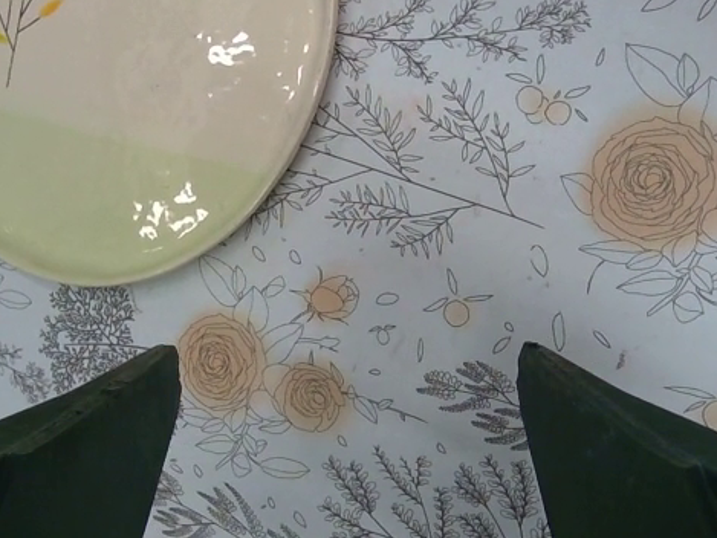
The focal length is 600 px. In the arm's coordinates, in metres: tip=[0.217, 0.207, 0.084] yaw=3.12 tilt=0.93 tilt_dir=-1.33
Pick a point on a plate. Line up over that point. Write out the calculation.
Plate: pixel (120, 68)
Going straight down, the gripper lands at: (415, 337)
Error right in the picture ≈ -0.121 m
Error up in the picture ≈ 0.108 m
Picture right, in the arm's axes = (cos(yaw), sin(yaw)) = (cos(3.12), sin(3.12)) = (-1.000, 0.022)
Picture up, in the arm's axes = (-sin(yaw), cos(yaw)) = (-0.022, -1.000)
Move = error right · picture right + error up · picture up = -0.121 · (-1.000, 0.022) + 0.108 · (-0.022, -1.000) = (0.119, -0.111) m
New position = tip + move = (0.217, 0.207) + (0.119, -0.111) = (0.336, 0.096) m
Distance to move = √(0.119² + (-0.111)²) = 0.163 m
Lined up before moving (within 0.02 m)? 0.163 ≥ 0.02, so no
